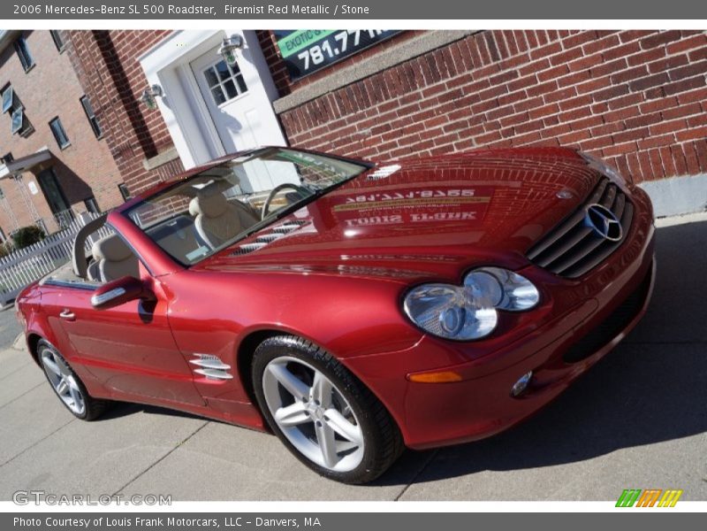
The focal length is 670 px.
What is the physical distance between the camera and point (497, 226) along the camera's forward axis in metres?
2.65

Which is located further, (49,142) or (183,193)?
(49,142)

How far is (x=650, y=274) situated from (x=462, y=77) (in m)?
3.22

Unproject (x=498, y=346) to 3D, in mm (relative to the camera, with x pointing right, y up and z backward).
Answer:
(498, -277, -2301)

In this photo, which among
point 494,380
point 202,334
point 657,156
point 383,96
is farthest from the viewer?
point 383,96

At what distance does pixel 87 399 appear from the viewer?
455cm

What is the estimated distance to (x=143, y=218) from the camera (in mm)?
3691

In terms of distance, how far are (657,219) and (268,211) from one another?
117 inches

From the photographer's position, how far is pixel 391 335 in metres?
2.37

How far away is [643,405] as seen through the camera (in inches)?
105

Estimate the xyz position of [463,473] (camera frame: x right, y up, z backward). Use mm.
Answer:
(440, -833, -2691)

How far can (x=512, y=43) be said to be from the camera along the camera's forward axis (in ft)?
17.7

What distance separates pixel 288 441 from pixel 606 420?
134cm

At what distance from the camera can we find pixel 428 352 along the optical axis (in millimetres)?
2324

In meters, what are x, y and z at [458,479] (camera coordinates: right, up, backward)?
(0.42, -0.85, -2.67)

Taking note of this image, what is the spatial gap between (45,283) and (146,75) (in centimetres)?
538

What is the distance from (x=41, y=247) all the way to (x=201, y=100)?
7.14 m

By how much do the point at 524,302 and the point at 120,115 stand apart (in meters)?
8.79

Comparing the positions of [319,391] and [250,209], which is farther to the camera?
[250,209]

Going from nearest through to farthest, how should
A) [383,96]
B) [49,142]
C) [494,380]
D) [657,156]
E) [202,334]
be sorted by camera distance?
1. [494,380]
2. [202,334]
3. [657,156]
4. [383,96]
5. [49,142]

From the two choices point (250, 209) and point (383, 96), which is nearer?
point (250, 209)

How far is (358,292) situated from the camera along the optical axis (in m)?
2.46

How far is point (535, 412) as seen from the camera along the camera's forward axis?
8.01 feet
